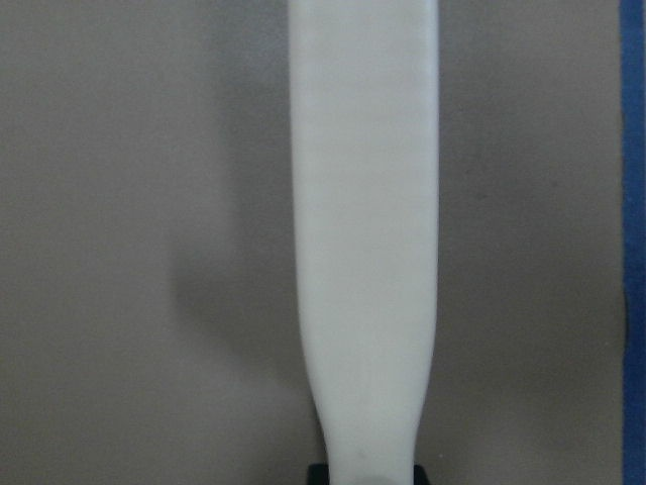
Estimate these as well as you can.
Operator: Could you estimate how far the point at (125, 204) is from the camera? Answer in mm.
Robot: Around 197 mm.
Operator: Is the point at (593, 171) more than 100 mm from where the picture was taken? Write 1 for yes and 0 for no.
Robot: 1
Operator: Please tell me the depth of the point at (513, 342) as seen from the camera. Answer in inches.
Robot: Around 8 in.
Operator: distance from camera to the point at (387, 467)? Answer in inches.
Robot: Around 5 in.
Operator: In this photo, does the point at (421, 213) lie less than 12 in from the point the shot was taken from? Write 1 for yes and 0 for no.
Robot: 1
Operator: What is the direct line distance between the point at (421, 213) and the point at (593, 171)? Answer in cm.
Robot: Around 12 cm.
